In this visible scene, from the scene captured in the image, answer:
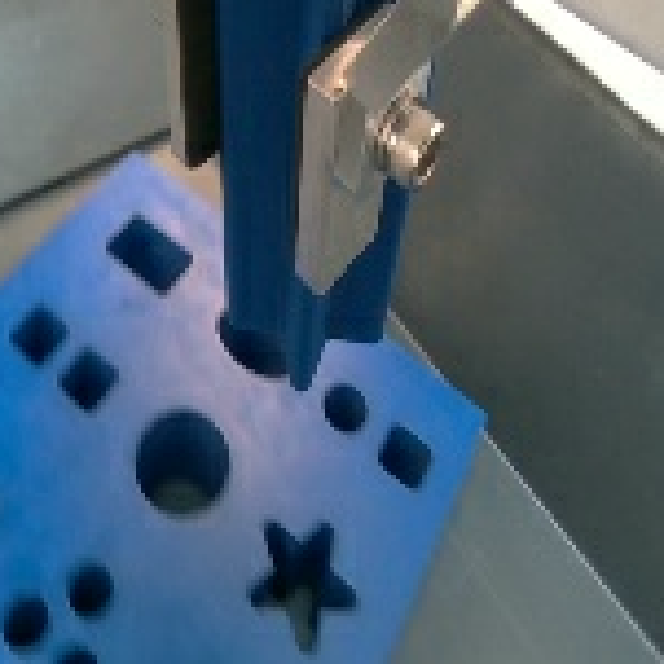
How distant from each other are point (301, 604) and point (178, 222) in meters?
0.17

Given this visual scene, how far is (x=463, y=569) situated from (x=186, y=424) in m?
0.15

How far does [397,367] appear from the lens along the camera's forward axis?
35.8 cm

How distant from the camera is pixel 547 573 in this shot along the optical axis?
1.237 ft

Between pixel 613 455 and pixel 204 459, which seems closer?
pixel 204 459

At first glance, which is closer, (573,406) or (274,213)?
(274,213)

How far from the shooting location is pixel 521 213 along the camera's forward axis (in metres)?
0.38

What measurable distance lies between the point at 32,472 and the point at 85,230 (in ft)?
0.38

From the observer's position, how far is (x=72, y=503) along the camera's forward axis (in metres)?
0.28

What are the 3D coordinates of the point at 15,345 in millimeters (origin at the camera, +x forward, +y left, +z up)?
(321, 156, -5)

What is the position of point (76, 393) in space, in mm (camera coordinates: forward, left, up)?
(327, 126, -23)

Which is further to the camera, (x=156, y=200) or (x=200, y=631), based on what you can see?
(x=156, y=200)

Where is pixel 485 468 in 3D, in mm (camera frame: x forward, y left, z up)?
(402, -85, -57)

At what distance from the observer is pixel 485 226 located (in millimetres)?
393

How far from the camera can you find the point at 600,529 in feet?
1.25

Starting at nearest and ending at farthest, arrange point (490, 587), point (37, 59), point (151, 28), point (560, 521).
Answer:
point (490, 587) → point (560, 521) → point (37, 59) → point (151, 28)

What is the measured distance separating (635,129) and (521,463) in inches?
5.79

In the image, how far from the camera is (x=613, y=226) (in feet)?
1.15

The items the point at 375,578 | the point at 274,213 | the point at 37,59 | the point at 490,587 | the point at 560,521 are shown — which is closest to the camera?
the point at 274,213

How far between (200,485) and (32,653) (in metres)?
0.11

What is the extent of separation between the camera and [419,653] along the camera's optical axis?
0.34m

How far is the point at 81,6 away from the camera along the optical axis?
0.45 m

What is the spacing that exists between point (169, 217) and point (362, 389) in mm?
130
